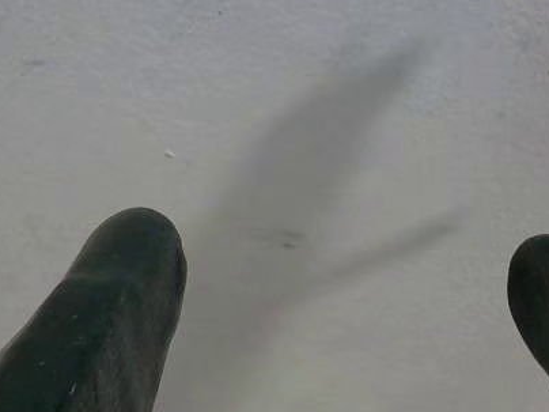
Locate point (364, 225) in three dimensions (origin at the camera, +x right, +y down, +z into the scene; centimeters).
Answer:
(5.5, 1.2, 33.1)

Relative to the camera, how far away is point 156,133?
30.0 centimetres

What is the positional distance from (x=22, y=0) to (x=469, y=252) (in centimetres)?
27.7

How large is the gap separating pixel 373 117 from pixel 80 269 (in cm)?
23.2

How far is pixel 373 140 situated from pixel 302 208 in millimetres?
59

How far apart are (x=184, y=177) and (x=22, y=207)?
0.097m

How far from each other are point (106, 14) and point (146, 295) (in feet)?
0.715

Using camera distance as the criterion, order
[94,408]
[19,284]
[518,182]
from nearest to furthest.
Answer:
[94,408]
[518,182]
[19,284]

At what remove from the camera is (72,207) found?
329 mm

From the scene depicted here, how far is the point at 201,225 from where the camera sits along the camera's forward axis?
33.4 centimetres

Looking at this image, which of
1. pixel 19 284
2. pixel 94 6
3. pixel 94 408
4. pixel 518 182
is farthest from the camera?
pixel 19 284

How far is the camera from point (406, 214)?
0.325m

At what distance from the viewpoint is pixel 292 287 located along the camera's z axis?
1.188 feet

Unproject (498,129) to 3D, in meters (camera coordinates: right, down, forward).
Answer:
(0.121, -0.041, 0.292)

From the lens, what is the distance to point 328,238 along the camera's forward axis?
1.109 feet

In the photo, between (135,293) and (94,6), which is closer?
(135,293)

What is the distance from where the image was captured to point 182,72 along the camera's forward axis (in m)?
0.280

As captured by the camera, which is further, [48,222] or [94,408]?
[48,222]

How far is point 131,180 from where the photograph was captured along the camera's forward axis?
317 mm

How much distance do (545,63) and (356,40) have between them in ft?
0.321

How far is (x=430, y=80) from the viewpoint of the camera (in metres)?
0.279

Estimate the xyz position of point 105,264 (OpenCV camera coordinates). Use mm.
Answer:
(-24, 8, 81)

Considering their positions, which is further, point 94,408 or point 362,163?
point 362,163
